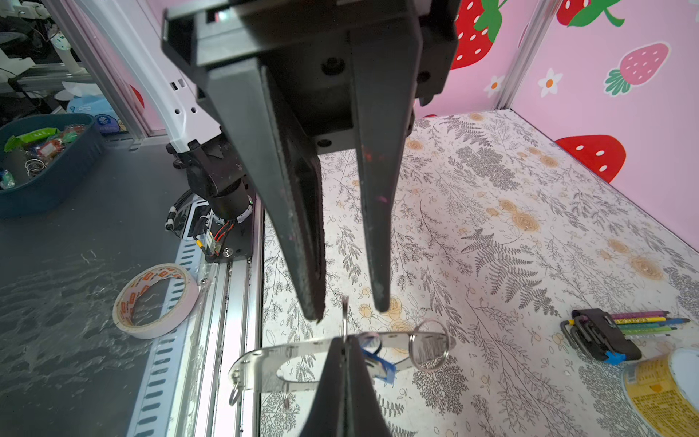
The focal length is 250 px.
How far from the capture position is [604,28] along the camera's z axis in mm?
516

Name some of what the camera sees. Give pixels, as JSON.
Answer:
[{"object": "thin wire ring", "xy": [344, 315]}]

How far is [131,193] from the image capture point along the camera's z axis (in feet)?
1.59

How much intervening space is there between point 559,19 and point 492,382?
2.554 feet

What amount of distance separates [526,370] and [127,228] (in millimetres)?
635

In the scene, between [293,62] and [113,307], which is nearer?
[293,62]

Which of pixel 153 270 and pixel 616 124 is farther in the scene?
pixel 616 124

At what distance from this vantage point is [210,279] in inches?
14.52

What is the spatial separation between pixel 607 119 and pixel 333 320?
69.8 centimetres

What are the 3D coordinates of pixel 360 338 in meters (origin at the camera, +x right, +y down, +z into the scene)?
(0.007, 0.052, 0.109)

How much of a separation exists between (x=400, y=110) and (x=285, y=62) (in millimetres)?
39

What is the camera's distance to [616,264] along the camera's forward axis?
1.284ft

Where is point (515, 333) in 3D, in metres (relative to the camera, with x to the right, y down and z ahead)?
(0.225, 0.150, 0.324)

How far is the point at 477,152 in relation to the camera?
583 millimetres

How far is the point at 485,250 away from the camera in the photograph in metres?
0.41

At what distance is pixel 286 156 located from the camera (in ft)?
0.26

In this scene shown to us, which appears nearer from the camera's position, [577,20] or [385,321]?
[385,321]

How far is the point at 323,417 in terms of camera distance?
6.0 centimetres
